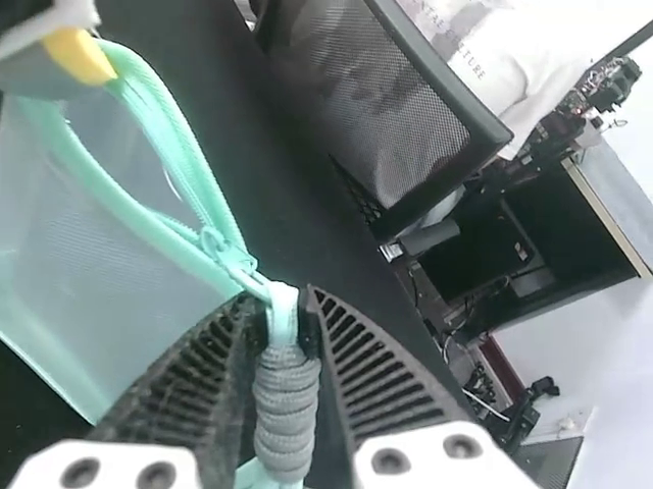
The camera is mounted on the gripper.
- point (601, 330)–point (520, 230) distance (cm): 36.7
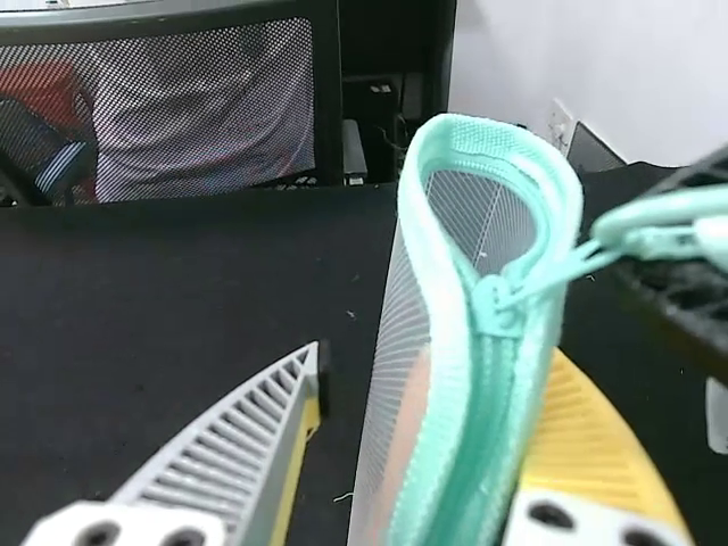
- the slider near (495, 300)–point (452, 314) distance (cm): 0.9
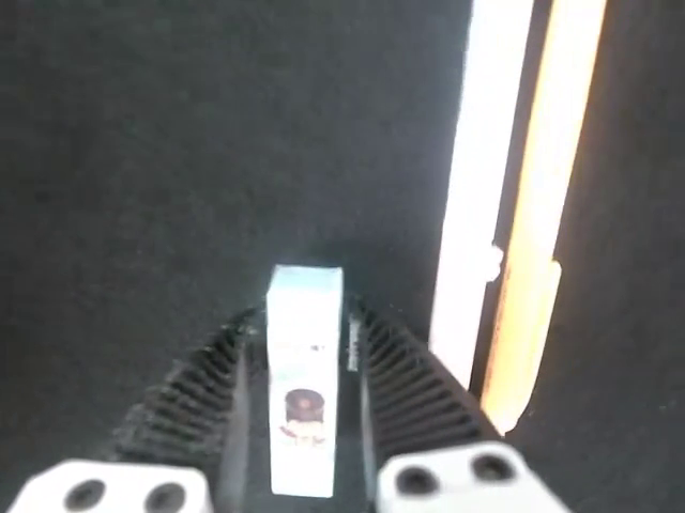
- the small white box near (305, 395)–the orange pen near (544, 191) distance (cm): 7.7
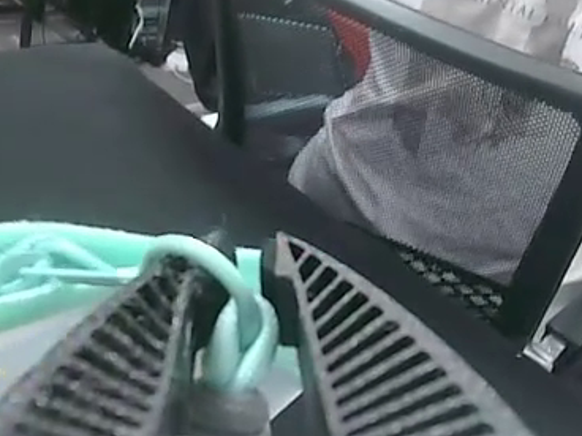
- point (475, 157)–point (46, 435) distance (cm): 59.6
